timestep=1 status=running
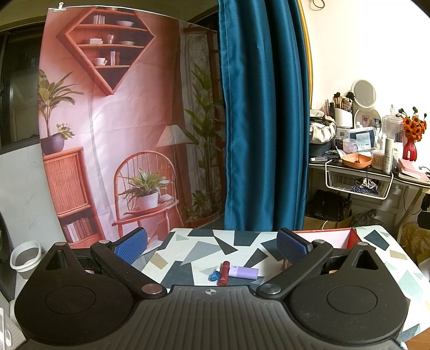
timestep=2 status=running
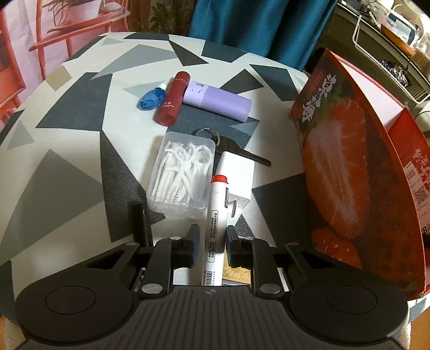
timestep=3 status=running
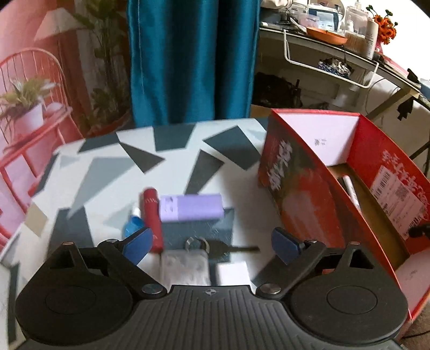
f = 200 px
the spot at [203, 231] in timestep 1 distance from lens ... 0.810 meters.
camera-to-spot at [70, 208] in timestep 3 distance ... 0.271 meters.
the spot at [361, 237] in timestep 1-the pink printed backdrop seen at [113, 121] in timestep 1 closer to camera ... The spot at [361, 237] in timestep 1.
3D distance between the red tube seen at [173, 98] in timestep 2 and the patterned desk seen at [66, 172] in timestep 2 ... 0.146 meters.
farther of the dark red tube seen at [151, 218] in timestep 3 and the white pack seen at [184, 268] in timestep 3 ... The dark red tube.
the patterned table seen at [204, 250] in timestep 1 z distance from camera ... 0.677 meters.
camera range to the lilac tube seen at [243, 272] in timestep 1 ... 0.529 meters.
